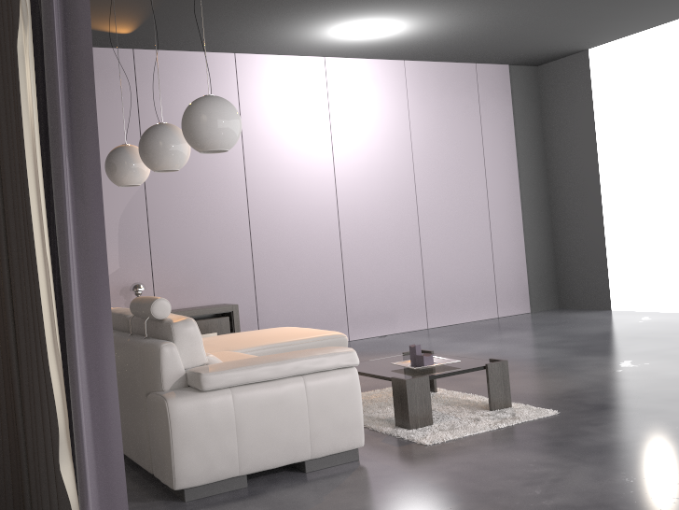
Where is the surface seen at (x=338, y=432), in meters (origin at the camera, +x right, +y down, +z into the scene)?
(-0.01, 0.83, 3.87)

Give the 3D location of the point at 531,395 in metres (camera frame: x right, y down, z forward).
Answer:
(1.18, 0.86, 5.06)

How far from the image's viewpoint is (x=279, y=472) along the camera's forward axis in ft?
12.7

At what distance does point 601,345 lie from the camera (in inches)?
268

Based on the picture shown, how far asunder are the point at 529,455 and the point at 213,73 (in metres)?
5.52

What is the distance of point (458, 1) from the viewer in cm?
696

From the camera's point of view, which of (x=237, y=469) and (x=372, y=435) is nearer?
(x=237, y=469)

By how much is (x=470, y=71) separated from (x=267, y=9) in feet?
11.5

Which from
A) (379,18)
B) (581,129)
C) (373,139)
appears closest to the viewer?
(379,18)

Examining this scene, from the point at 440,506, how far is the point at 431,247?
20.3 ft

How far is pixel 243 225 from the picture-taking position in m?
8.20

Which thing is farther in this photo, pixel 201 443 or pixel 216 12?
pixel 216 12

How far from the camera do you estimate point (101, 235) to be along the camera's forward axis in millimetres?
1885

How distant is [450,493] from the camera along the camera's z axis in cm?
331

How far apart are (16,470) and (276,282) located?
241 inches

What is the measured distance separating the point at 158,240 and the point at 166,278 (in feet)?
1.20

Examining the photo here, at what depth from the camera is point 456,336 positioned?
8.27m

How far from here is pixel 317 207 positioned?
858 cm

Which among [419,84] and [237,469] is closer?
[237,469]

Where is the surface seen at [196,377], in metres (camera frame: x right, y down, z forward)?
(-0.62, 0.53, 3.61)

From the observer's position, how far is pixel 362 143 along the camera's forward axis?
885 centimetres

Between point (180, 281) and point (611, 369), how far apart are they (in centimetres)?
408

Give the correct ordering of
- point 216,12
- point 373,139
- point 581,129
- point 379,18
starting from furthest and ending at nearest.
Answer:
point 581,129 → point 373,139 → point 379,18 → point 216,12
